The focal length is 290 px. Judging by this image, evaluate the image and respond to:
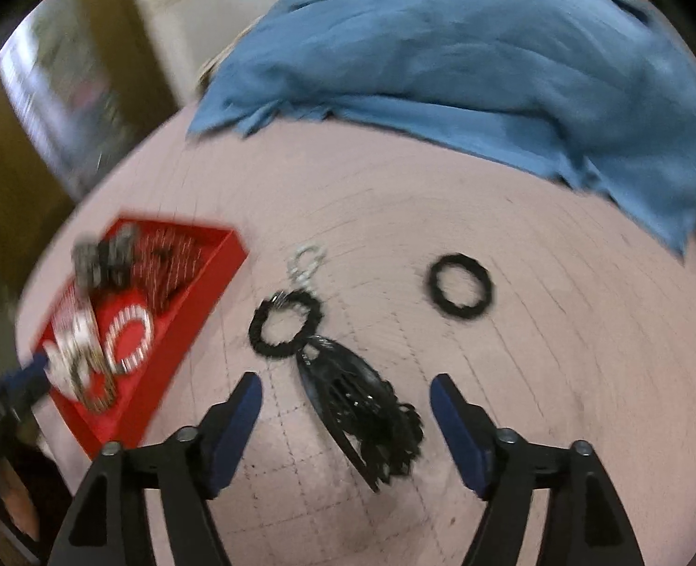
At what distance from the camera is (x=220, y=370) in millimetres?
192

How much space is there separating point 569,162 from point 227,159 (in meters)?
0.504

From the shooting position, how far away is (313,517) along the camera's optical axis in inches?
4.98

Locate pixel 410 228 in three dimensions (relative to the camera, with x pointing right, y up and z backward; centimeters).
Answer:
(5.6, 4.9, -25.2)

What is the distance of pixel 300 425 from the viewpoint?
0.540 feet

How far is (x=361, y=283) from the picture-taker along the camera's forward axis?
223 mm

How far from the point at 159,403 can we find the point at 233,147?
0.393 metres

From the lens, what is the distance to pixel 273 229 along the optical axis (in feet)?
0.890

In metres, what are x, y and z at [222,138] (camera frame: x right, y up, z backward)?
(-0.226, 0.266, -0.435)

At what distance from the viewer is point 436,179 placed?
29.1 centimetres

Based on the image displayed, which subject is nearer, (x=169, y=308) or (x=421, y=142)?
(x=169, y=308)

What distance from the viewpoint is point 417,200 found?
0.894 feet

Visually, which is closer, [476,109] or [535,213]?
[535,213]

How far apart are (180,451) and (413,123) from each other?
1.419ft

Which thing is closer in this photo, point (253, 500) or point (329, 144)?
point (253, 500)

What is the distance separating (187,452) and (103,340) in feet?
0.846

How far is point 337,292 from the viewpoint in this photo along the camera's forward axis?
0.725 feet

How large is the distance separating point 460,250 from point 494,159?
0.589 ft

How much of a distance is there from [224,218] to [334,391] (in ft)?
0.785

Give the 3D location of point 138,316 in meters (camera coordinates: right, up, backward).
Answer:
(-0.202, -0.029, -0.218)

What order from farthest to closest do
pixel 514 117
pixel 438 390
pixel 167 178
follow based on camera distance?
pixel 167 178 → pixel 514 117 → pixel 438 390

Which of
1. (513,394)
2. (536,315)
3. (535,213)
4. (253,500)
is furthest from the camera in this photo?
(535,213)

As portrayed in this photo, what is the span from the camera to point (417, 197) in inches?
10.84
